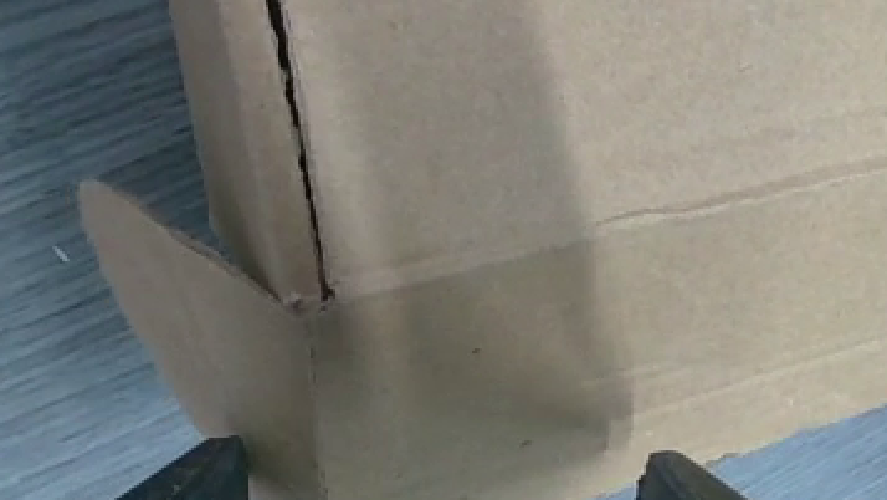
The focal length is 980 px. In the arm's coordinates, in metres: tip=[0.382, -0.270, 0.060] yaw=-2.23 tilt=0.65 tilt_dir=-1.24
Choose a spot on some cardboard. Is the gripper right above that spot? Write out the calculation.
Cardboard: at (686, 95)
Spot straight below the gripper: (434, 452)
Offset right in the picture ≈ 0.029 m
Offset up in the picture ≈ 0.054 m
Picture right, in the arm's axes = (cos(yaw), sin(yaw)) = (cos(-2.23), sin(-2.23)) = (-0.612, -0.790)
Picture up, in the arm's axes = (-sin(yaw), cos(yaw)) = (0.790, -0.612)
Move = offset right · picture right + offset up · picture up = 0.029 · (-0.612, -0.790) + 0.054 · (0.790, -0.612) = (0.025, -0.056) m
Target = tip + move = (0.382, -0.270) + (0.025, -0.056) = (0.407, -0.326) m
Length of the move = √(0.025² + (-0.056)²) = 0.061 m
Lined up (within 0.02 m)? 0.061 ≥ 0.02, so no
